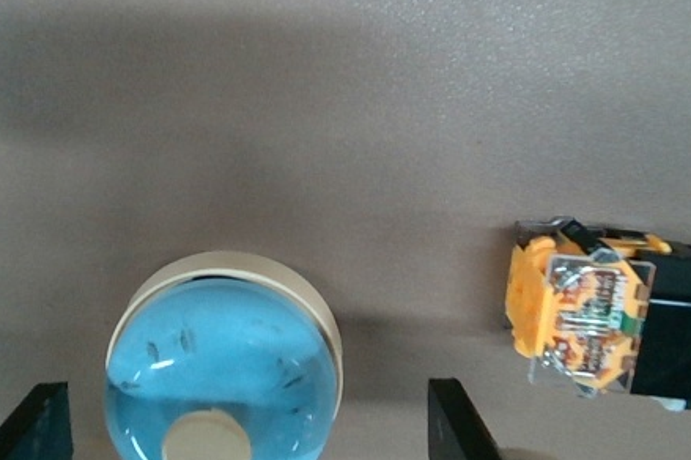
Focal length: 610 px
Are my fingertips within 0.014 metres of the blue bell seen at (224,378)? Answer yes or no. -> no
